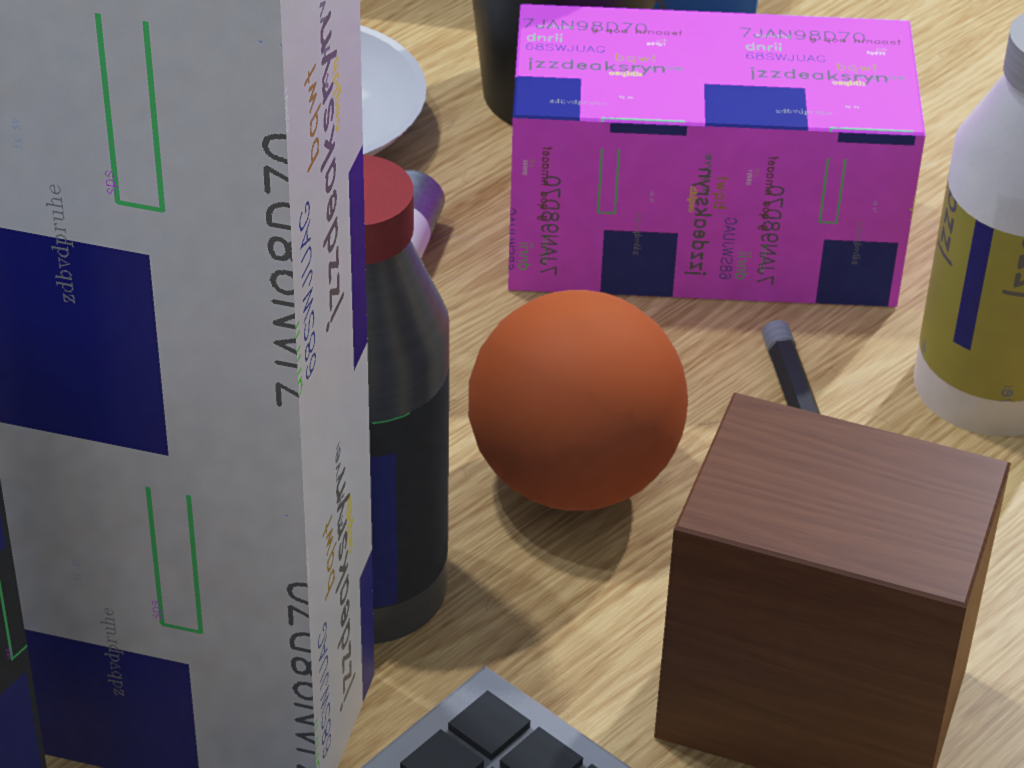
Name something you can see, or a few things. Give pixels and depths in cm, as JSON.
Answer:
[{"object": "box", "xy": [713, 155], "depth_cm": 80.3}]

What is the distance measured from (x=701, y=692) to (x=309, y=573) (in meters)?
0.127

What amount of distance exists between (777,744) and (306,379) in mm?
189

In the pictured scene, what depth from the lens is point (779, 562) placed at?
0.639 meters

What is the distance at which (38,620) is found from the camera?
653 mm

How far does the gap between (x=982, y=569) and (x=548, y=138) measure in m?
0.221

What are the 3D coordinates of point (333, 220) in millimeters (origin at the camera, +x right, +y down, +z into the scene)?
(-41, -38, 576)

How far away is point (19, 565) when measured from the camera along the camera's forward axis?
64.0cm

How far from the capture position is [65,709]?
2.216 feet

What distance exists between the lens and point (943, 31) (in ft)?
3.171

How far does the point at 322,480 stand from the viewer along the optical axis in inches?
24.08

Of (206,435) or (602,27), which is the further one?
(602,27)

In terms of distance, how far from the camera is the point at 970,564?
25.07 inches

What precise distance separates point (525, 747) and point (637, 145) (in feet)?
0.716

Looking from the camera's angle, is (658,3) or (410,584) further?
(658,3)

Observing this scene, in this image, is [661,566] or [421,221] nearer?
[661,566]

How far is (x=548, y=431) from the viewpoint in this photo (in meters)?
0.725

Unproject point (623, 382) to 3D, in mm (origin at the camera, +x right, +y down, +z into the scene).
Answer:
(32, 0, 725)
